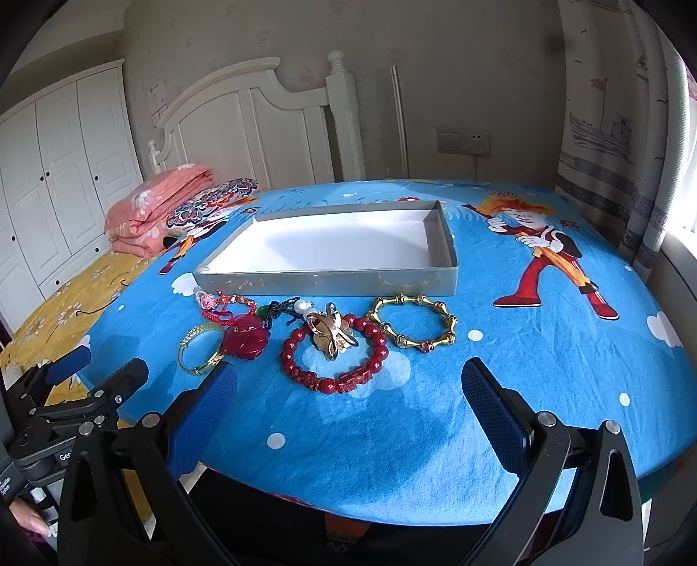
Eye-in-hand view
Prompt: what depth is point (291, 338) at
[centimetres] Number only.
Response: 22.1

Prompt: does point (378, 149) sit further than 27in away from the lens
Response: Yep.

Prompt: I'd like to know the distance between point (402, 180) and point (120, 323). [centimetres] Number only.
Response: 60.2

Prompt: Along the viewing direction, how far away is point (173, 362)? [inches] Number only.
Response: 8.6

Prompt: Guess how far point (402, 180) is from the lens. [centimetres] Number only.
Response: 56.3

